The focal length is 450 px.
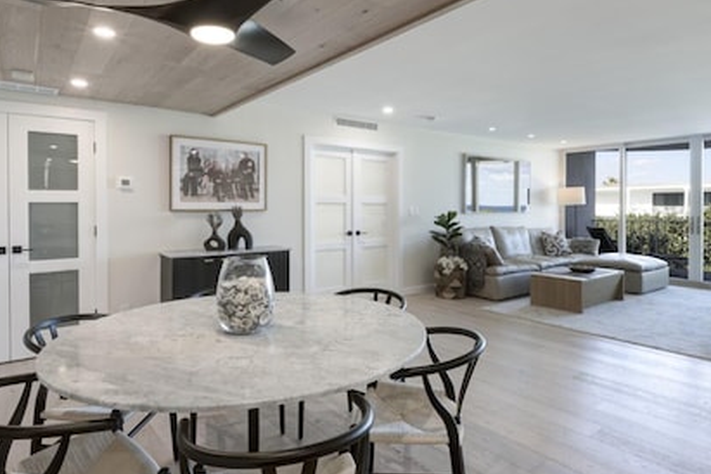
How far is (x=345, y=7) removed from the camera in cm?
207

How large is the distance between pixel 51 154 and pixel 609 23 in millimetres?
4315

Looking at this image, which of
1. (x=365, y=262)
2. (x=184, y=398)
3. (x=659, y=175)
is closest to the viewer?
(x=184, y=398)

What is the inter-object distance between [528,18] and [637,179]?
22.1 ft

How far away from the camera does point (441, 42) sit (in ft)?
10.0

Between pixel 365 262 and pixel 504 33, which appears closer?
pixel 504 33

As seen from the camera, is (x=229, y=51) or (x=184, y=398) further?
(x=229, y=51)

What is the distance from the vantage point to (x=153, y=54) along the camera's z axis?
2703 millimetres

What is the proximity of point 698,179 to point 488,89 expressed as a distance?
522cm

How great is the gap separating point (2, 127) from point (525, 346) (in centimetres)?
475

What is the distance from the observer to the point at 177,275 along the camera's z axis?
3977mm

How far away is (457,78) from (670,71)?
1.74m

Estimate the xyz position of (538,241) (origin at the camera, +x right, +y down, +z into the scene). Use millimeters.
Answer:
(3066, 51, 7576)

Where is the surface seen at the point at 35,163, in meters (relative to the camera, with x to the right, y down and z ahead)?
(-2.67, -0.62, 3.69)

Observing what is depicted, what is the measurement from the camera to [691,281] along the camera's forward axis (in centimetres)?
729

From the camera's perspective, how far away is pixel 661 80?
397cm

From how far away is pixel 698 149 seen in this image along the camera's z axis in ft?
23.6

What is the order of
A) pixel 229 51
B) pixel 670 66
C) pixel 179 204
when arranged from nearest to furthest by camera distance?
pixel 229 51 < pixel 670 66 < pixel 179 204

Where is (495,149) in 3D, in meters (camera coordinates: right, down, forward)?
(2.38, -1.51, 7.61)

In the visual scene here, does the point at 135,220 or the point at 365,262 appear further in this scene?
the point at 365,262

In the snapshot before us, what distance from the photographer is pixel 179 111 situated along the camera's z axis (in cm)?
432

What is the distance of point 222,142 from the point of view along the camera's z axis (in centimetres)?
460

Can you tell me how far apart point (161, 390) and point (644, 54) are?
3789 millimetres
